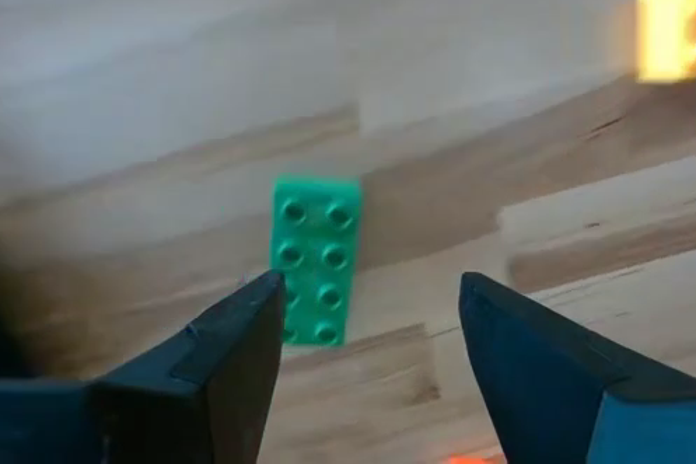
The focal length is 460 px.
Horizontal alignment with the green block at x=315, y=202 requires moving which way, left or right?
left

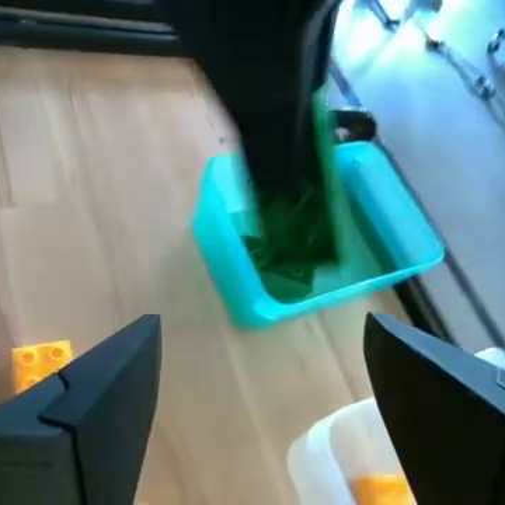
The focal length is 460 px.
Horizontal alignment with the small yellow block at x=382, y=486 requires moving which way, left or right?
right

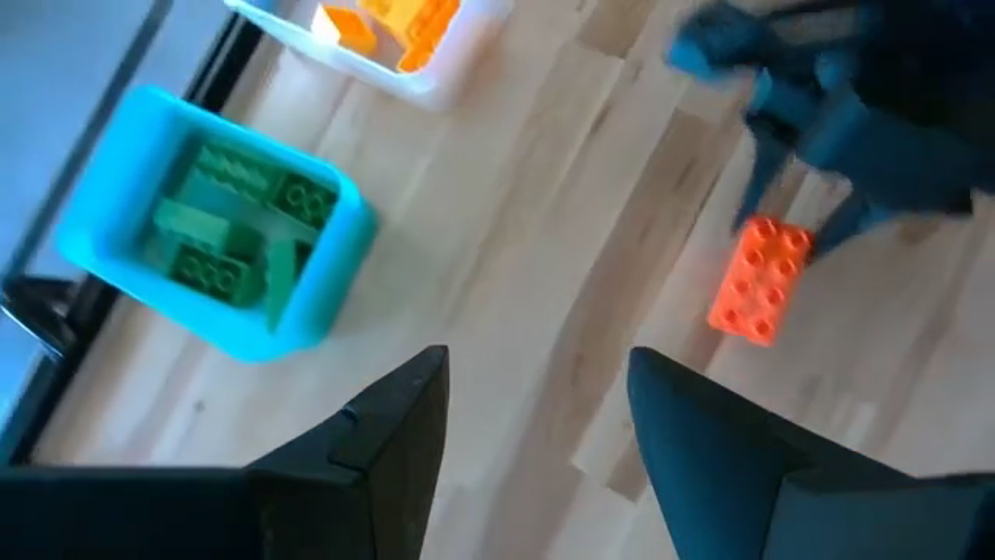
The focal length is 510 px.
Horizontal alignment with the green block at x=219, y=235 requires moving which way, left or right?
left

